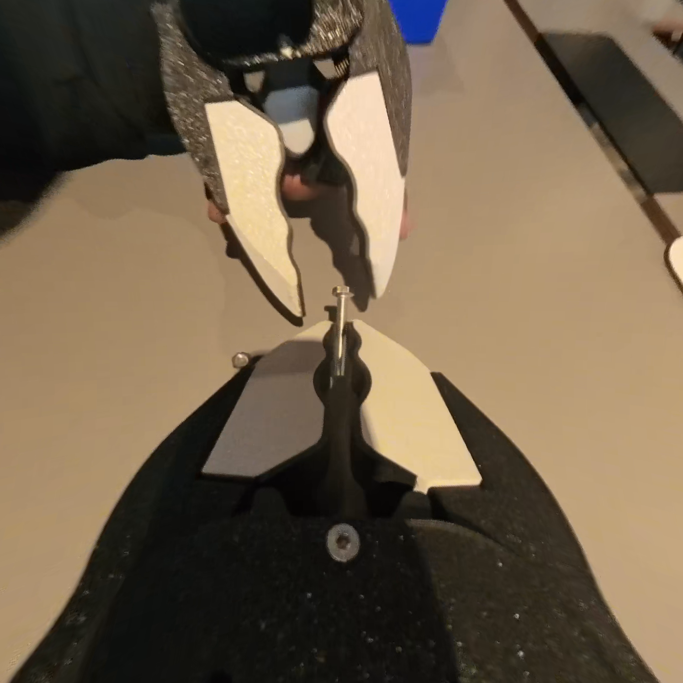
[request] Point (511, 274) — depth? (Unit: millimetres)
[reply] About 203 mm
[request] Who is nearer to the camera, the dark panel at pixel (606, 111) or point (374, 153)?
[reply] Point (374, 153)
[request] When you look at this photo, can you tell me which of the two, point (170, 469) or point (292, 118), is positioned farther away from the camera that took it?
[reply] Point (292, 118)
[request] depth of point (106, 102)
(Unit: millimetres)
[reply] About 193 mm
